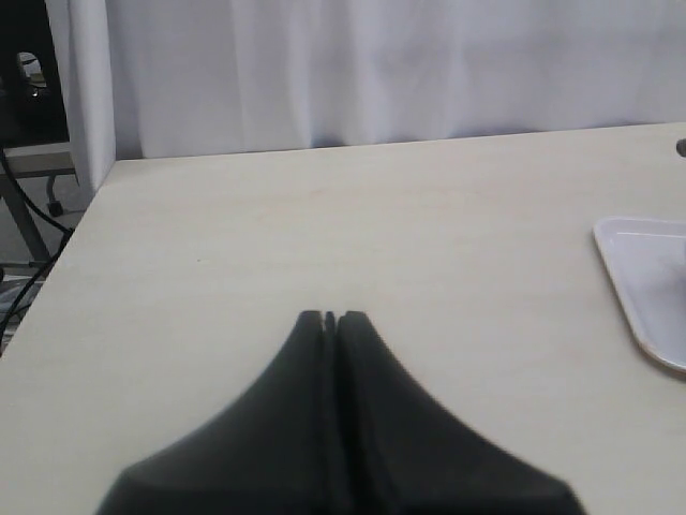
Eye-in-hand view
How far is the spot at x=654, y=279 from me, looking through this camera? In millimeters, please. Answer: Depth: 419 millimeters.
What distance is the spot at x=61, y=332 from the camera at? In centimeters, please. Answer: It's roughly 41.6 centimeters from the lens.
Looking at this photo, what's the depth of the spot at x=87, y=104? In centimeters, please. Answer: The camera is 60.7 centimeters from the spot at x=87, y=104.
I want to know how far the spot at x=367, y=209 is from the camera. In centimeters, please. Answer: Looks like 54.3 centimeters.
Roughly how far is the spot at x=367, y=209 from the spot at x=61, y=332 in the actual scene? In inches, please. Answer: ~11.6 inches
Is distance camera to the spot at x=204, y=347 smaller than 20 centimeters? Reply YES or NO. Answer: NO
